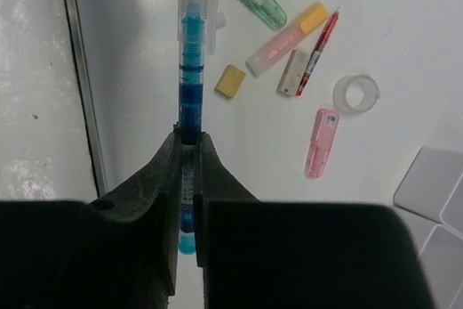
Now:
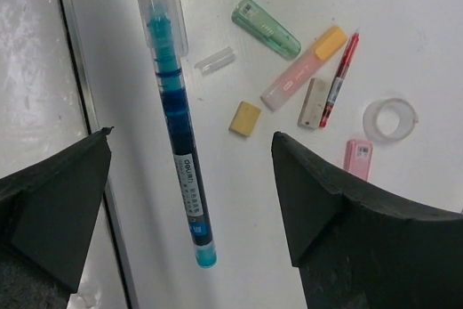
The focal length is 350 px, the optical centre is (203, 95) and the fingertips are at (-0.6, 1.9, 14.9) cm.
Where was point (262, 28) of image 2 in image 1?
out of view
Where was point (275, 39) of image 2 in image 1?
[264, 9]
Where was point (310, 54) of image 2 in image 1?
[295, 27]
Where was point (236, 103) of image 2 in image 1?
[224, 66]
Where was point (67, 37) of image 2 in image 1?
out of view
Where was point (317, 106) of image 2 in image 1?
[296, 75]
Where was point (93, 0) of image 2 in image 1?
out of view
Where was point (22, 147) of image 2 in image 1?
[10, 91]
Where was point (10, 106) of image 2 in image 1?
out of view
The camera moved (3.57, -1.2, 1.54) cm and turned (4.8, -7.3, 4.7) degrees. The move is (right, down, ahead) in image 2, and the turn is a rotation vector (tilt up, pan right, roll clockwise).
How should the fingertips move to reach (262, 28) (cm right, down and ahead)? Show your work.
Same point in image 1: out of view, so can't triangulate
Depth by eye ≈ 37.3 cm
Right of the camera = (x - centre x) × depth / focal length = (262 - 203) × 37.3 / 350 = 6.3 cm
Down from the camera = (y - centre y) × depth / focal length = (28 - 95) × 37.3 / 350 = -7.1 cm
Offset = (right, down, depth) - fingertips = (6.3, -7.1, 37.3) - (-0.6, 1.9, 14.9) = (6.9, -9.0, 22.4) cm
Would the fingertips close on that exact spot? no
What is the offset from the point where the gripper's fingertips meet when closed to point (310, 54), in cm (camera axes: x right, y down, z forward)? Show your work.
Same point in image 1: (295, 27)
Lens distortion: small
Without the rotation = (295, 27) rotated by (-4.8, 7.3, -4.7) degrees = (338, 45)
Parallax in x = 338 - 310 = 28 px
Pixels from centre = 338 - 203 = 135 px
Depth = (focal length × move right - pixels from centre × move ahead) / parallax = (350 × 3.57 - 135 × 1.54) / 28 = (1249.5 - 207.9) / 28 = 1041.6 / 28 = 37.2 cm
Right of the camera = (x - centre x) × depth / focal length = (310 - 203) × 37.2 / 350 = 11.4 cm
Down from the camera = (y - centre y) × depth / focal length = (54 - 95) × 37.2 / 350 = -4.4 cm
Offset = (right, down, depth) - fingertips = (11.4, -4.4, 37.2) - (-0.6, 1.9, 14.9) = (12.0, -6.3, 22.3) cm
Would the fingertips close on that exact spot? no
